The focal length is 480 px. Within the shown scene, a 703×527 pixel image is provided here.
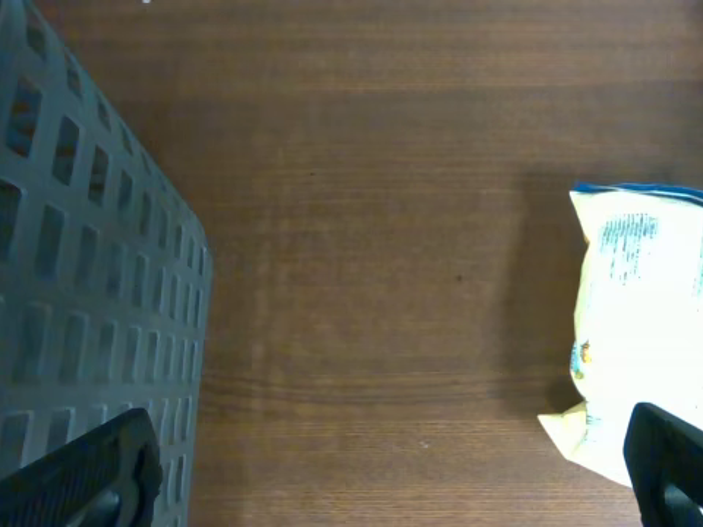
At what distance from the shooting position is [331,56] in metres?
0.446

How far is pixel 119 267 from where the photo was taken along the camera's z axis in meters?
0.236

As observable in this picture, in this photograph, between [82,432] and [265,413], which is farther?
[265,413]

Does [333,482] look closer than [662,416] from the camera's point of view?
No

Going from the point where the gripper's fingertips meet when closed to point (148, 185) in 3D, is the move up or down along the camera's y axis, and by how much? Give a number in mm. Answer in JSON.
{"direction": "up", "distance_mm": 76}

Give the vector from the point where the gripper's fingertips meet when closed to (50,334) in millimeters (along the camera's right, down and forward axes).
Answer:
(-118, -8, 89)

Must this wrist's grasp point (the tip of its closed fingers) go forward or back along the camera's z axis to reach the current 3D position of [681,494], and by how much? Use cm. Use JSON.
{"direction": "back", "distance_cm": 2.2}

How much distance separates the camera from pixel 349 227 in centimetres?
40.0

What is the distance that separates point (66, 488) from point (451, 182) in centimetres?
36.4

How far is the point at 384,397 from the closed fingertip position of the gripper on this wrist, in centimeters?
27.6

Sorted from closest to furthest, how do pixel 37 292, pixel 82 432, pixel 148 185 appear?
pixel 37 292 < pixel 82 432 < pixel 148 185

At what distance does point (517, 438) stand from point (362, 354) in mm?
132

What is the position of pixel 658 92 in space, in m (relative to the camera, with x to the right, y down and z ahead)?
(0.271, -0.151, 0.394)

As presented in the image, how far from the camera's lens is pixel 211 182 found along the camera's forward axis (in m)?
0.428

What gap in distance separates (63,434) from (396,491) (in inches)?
9.07

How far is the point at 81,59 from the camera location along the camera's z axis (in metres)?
0.480

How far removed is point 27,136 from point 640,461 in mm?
199

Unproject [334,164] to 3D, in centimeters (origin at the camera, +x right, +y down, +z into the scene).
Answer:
(-1.4, -8.6, 41.7)

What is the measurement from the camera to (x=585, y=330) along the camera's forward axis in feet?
1.002

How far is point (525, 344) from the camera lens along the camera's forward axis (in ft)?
1.170

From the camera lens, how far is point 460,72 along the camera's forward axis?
0.424m

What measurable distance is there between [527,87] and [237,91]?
264 millimetres

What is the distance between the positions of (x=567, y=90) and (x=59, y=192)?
0.394 meters

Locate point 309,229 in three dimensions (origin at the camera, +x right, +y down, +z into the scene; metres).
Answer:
(-0.034, -0.029, 0.405)

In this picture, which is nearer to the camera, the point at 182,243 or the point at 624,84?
the point at 182,243

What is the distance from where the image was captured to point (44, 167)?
0.177 m

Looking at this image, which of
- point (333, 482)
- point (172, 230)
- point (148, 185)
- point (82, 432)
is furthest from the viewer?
point (333, 482)
